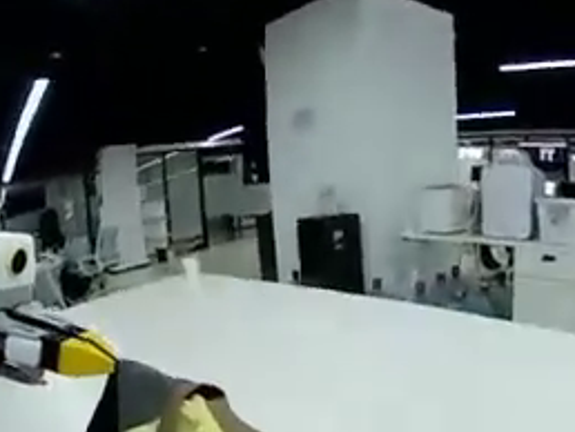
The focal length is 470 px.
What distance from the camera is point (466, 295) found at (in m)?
2.744

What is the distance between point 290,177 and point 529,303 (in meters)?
1.854

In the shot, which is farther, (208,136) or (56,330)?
(208,136)

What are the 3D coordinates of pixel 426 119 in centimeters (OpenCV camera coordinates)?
(93.3, -72.2, 321.3)

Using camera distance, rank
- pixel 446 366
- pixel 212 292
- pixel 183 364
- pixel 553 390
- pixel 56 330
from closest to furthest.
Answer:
pixel 56 330 < pixel 553 390 < pixel 446 366 < pixel 183 364 < pixel 212 292

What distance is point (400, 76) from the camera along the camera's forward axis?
10.044 feet

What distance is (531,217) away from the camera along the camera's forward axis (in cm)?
213.9

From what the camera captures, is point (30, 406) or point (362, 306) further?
point (362, 306)

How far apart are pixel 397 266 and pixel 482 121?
3.794 metres

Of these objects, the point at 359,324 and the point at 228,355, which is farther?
the point at 359,324

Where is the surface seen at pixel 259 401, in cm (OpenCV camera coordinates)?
(-4.8, 27.4, 66.7)

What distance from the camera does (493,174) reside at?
7.395 feet

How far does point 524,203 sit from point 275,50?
2173 mm

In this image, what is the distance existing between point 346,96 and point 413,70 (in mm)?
555

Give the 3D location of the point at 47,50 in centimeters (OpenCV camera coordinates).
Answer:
(-211.9, -159.5, 360.2)

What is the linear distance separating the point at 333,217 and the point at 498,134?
3.933 metres

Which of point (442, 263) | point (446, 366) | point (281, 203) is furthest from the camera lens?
point (281, 203)

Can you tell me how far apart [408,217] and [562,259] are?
121.9cm

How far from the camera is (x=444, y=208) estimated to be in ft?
8.185

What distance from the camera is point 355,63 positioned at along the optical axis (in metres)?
2.900

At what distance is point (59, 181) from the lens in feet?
19.503

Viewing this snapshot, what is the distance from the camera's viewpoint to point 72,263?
5.313m

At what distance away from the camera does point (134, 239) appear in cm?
603.7
